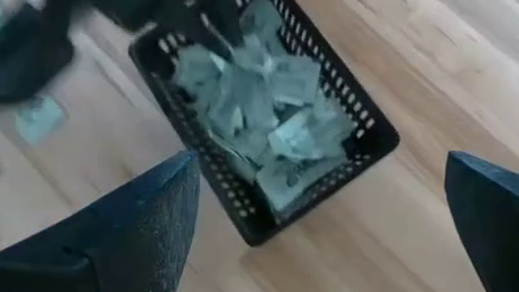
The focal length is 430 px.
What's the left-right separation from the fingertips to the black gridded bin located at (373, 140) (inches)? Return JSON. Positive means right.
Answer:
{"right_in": 1.8}
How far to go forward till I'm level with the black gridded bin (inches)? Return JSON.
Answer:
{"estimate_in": 6.2}
